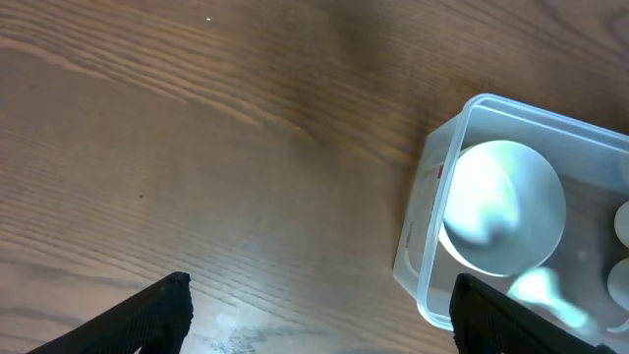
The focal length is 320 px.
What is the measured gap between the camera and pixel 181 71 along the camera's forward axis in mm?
327

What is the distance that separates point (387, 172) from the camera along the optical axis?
0.339 meters

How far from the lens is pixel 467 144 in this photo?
0.334 m

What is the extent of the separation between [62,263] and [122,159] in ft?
0.369

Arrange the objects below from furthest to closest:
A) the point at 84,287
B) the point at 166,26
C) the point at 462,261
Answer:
the point at 166,26 > the point at 84,287 > the point at 462,261

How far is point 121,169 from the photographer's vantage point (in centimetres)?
31.4

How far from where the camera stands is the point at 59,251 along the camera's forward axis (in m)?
0.303

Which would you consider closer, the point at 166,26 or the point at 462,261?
the point at 462,261

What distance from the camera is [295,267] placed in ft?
1.057

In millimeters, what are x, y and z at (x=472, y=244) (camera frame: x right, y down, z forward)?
(154, 66, 316)

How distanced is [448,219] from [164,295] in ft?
0.957

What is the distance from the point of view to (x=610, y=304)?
34.9 centimetres

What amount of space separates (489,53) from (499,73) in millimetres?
25

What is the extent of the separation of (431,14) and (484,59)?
0.257 feet

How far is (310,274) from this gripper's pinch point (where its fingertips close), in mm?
237

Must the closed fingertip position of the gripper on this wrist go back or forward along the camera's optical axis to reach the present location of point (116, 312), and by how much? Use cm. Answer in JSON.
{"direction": "back", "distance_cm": 2.5}

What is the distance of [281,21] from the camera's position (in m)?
0.341

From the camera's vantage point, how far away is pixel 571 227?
352 millimetres

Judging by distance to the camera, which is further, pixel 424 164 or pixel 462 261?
pixel 424 164

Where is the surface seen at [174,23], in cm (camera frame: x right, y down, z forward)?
(-14.9, -16.1, 33.0)

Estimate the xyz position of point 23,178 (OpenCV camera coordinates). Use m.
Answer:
(-0.285, 0.001, 0.305)

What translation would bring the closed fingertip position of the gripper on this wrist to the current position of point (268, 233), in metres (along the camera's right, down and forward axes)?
(-0.048, 0.023, 0.227)

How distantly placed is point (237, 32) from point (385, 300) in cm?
31.9

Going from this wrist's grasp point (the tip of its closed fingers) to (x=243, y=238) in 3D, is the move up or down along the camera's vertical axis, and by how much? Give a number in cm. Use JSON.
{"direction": "down", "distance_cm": 2.7}

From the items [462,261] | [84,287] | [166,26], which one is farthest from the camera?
[166,26]

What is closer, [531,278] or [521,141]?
[521,141]

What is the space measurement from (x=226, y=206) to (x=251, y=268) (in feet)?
0.221
